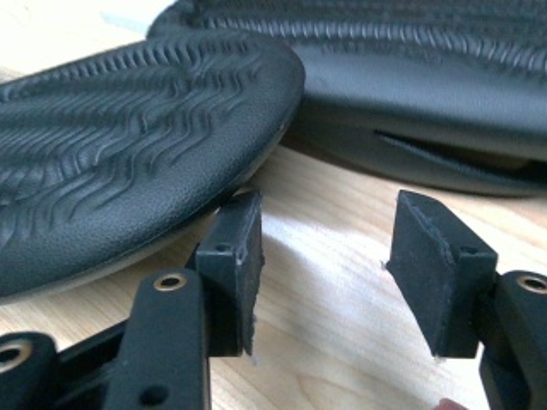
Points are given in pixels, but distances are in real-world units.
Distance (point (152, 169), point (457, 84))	11 cm
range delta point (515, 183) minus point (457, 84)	2 cm
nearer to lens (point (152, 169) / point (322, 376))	point (152, 169)
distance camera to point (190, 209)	9 cm
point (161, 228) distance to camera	9 cm
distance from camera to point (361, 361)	14 cm
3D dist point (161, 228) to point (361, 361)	9 cm
